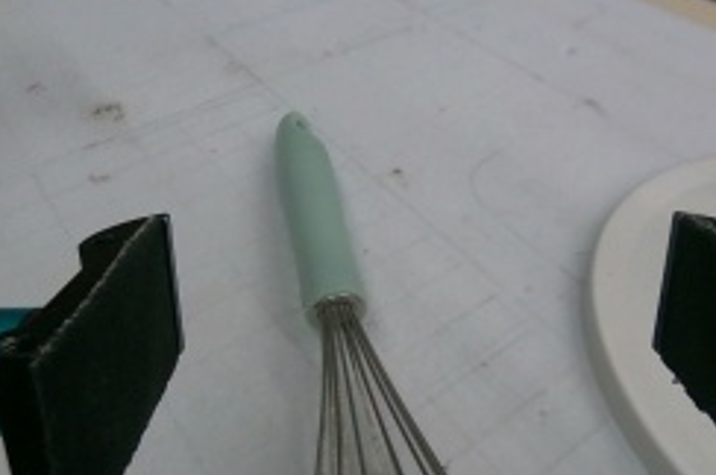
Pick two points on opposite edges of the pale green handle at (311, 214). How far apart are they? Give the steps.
True span: about 2.0 cm
Opposite edges: (289, 219), (340, 208)
Span in the image = sqrt((340 - 289)^2 + (219 - 208)^2) = 52 px
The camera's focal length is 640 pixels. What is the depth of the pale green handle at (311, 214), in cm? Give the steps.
Distance = focal length * true span / span in the image = 640 * 2.0 / 52 = 24.6 cm
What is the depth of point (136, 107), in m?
0.335
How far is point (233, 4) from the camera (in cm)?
42.1
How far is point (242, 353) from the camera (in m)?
0.225
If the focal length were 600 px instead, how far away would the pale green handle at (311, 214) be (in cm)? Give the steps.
Distance = focal length * true span / span in the image = 600 * 2.0 / 52 = 23.1 cm
